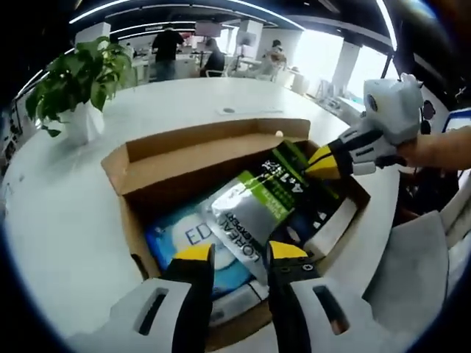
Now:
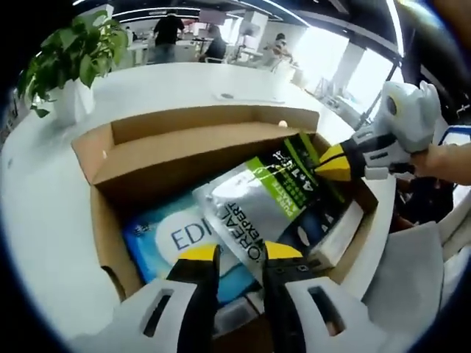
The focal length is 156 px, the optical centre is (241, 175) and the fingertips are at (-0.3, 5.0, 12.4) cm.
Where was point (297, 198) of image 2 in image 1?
[286, 201]
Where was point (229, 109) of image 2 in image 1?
[230, 124]
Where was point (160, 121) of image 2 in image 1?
[169, 140]
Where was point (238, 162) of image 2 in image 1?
[238, 171]
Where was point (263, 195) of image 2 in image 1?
[254, 202]
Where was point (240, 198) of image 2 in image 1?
[233, 208]
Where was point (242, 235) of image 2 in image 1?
[237, 237]
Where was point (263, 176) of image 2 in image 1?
[253, 186]
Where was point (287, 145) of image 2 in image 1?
[275, 154]
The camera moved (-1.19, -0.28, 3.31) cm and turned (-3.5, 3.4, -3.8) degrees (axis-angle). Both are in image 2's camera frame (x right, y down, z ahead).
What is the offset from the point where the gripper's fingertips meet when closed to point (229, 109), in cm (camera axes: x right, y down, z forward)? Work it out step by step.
Same point in image 1: (230, 124)
Lens distortion: small
Without the rotation = (230, 124) rotated by (3.5, -3.4, 3.8) degrees = (224, 112)
Parallax in x = 224 - 229 = -5 px, too small to triangulate
Depth ≈ 28.8 cm
Right of the camera ≈ -2.3 cm
Down from the camera ≈ -12.9 cm
Offset = (right, down, depth) - fingertips = (-2.3, -12.9, 28.8) - (-0.3, 5.0, 12.4) = (-2.0, -17.9, 16.4) cm
If I closed now, would that point be between the fingertips? no
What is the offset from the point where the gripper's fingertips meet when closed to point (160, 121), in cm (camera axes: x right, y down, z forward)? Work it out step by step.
Same point in image 1: (169, 140)
Lens distortion: too large to triangulate
Depth ≈ 22.0 cm
Right of the camera ≈ -13.3 cm
Down from the camera ≈ -8.8 cm
Offset = (right, down, depth) - fingertips = (-13.3, -8.8, 22.0) - (-0.3, 5.0, 12.4) = (-13.0, -13.8, 9.6) cm
If I closed now, would that point be between the fingertips? no
